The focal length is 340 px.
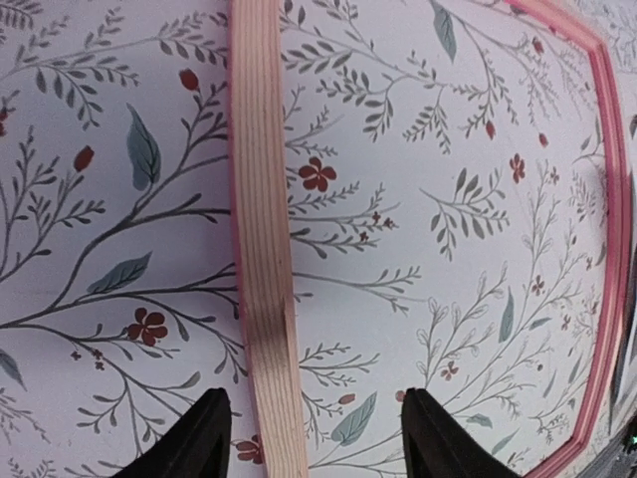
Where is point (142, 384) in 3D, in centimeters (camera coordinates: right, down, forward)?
(-7.0, 6.1, 11.6)

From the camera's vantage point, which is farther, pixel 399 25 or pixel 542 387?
pixel 542 387

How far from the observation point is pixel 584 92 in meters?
0.208

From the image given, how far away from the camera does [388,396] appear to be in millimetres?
155

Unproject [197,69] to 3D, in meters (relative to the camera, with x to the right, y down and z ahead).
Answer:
(-0.046, -0.064, 0.116)

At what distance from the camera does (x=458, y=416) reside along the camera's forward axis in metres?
0.174

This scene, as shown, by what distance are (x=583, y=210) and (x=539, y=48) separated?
128mm

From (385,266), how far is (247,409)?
0.289ft

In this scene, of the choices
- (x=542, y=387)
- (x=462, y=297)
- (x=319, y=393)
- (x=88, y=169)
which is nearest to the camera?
(x=88, y=169)

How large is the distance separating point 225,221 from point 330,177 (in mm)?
46

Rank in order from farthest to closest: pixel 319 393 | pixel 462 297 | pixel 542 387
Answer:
pixel 542 387, pixel 462 297, pixel 319 393

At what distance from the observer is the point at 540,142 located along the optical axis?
0.184 m

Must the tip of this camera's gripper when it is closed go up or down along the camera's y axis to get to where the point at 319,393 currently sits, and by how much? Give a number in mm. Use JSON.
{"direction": "down", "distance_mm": 20}

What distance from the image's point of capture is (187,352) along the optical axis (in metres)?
0.122

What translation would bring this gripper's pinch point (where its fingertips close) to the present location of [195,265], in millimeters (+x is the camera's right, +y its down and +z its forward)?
(-45, -40, 28)

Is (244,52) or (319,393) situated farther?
(319,393)

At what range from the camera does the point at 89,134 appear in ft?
0.343

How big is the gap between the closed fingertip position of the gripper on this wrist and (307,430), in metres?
0.062

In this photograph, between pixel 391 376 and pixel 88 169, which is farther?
pixel 391 376

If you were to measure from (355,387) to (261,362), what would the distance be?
50 mm

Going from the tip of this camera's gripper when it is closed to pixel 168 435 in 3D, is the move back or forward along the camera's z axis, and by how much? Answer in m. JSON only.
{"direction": "back", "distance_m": 0.029}

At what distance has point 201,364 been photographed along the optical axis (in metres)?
0.124

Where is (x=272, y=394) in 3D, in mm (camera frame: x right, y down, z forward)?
(-18, 67, 129)

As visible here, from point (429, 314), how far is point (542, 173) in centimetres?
12.5

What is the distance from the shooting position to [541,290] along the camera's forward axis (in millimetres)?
192

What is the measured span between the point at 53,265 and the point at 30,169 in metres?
0.038

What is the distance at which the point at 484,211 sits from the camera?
167mm
